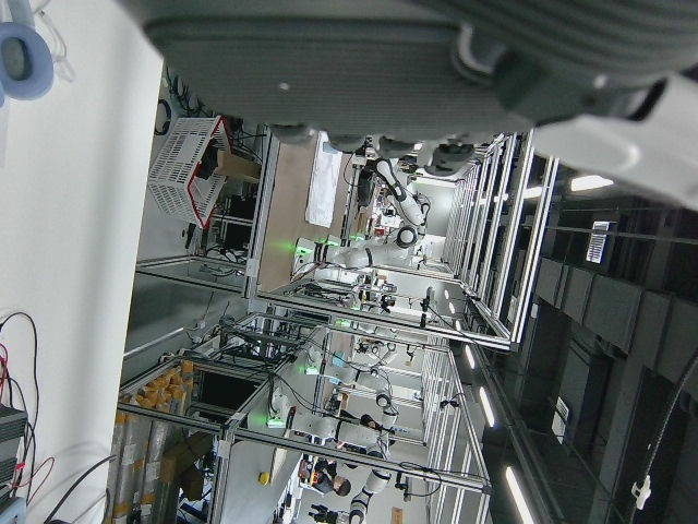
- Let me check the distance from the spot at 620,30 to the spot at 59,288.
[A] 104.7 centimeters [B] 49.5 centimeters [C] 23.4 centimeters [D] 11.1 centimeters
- [A]
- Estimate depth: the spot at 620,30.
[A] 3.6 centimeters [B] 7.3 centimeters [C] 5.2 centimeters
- [B]
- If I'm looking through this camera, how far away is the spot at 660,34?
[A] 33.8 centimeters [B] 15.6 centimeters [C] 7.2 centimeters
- [C]
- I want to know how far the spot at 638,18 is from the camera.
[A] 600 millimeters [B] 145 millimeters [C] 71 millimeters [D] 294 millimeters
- [C]
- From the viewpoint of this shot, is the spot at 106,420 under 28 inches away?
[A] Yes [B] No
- [B]
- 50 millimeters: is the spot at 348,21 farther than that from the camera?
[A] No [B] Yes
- [B]
